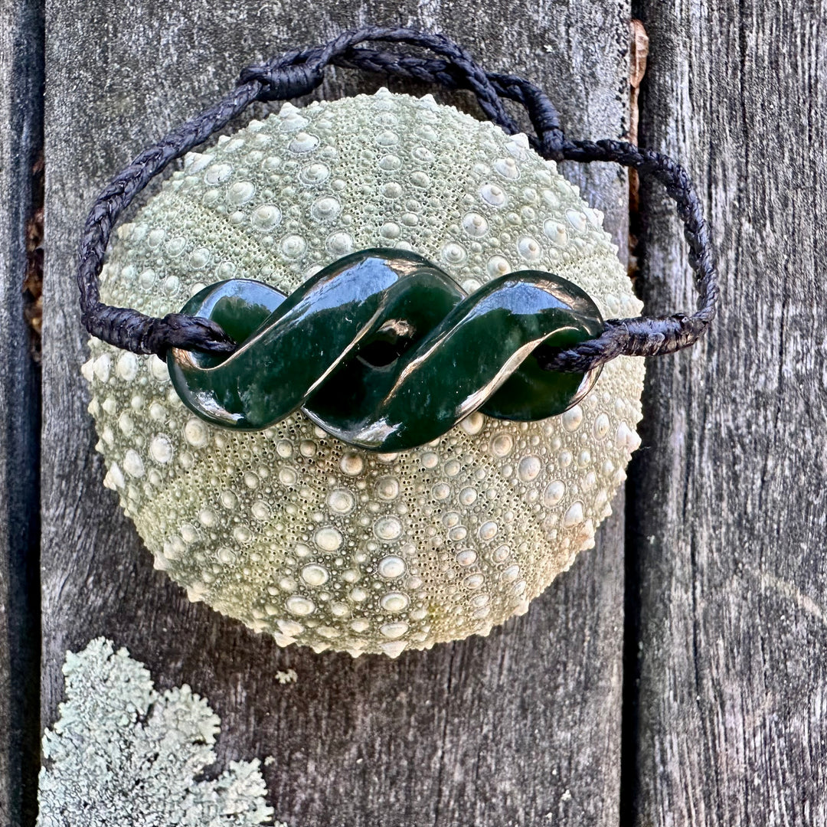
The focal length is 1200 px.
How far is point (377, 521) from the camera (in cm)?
15.4
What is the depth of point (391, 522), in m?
0.153
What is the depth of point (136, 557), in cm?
19.7
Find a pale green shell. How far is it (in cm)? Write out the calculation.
Location: (311, 486)
Edge pixels: (352, 97), (369, 648)
Apparent span = √((369 - 352)² + (648 - 97)²) = 551 px
True span ≈ 7.3 cm
Depth = focal length × true span / apparent span = 1200 × 7.3 / 551 = 15.9 cm
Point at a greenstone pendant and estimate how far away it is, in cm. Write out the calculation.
Location: (385, 351)
Edge pixels: (167, 361), (600, 331)
Apparent span = √((600 - 167)² + (361 - 331)²) = 434 px
True span ≈ 5.2 cm
Depth = focal length × true span / apparent span = 1200 × 5.2 / 434 = 14.4 cm
